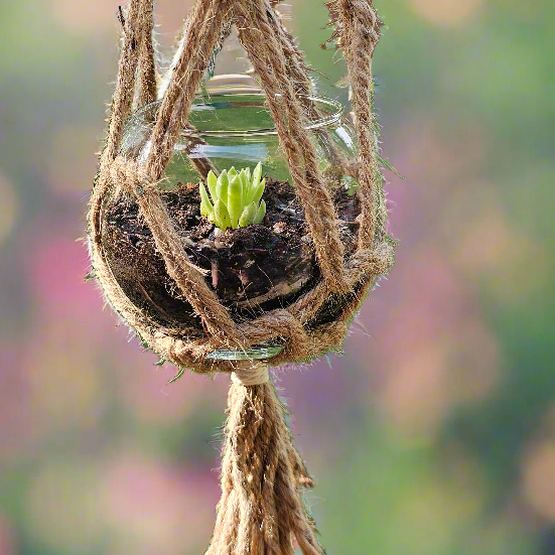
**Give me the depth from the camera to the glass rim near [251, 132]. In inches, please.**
Somewhere near 18.6 inches.

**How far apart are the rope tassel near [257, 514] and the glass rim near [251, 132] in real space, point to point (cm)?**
Looks like 11.7 centimetres.

